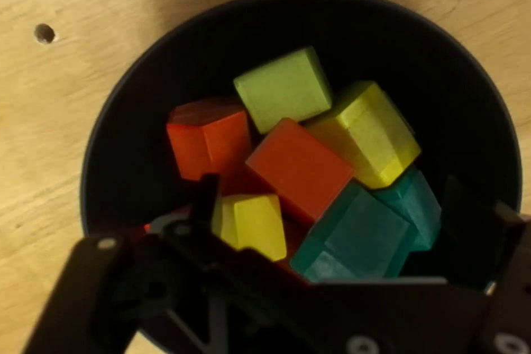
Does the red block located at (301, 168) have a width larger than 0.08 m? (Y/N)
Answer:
N
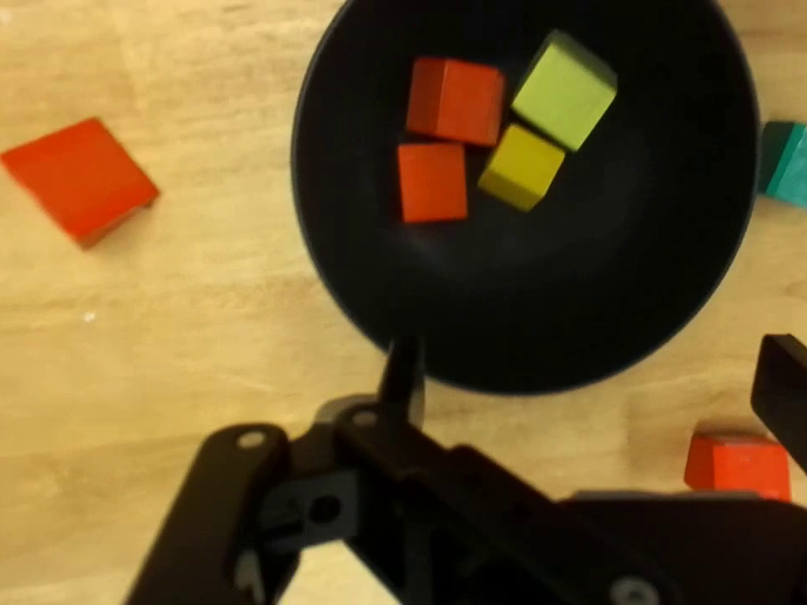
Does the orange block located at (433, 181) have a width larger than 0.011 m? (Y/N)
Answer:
Y
